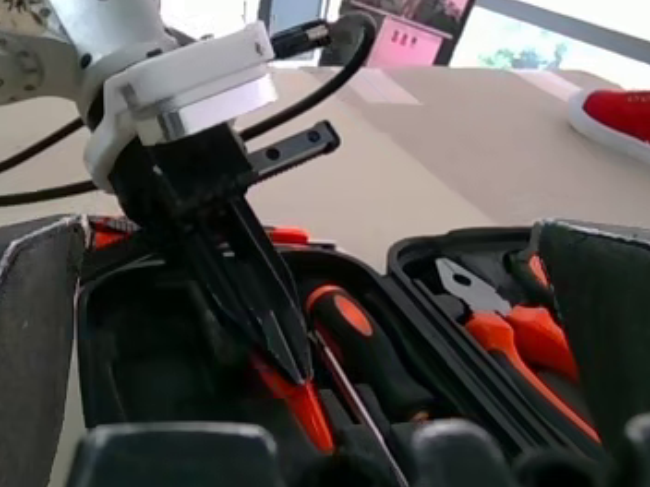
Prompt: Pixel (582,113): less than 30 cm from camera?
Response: no

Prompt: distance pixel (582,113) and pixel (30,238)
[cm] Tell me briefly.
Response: About 66.4 cm, straight-line.

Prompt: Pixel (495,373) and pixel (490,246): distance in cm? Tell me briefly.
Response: 12.0 cm

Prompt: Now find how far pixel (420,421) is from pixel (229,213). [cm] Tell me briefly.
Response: Approximately 10.3 cm.

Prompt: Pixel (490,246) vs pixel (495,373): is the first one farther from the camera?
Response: yes

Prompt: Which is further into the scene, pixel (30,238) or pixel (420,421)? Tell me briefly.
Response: Pixel (420,421) is more distant.

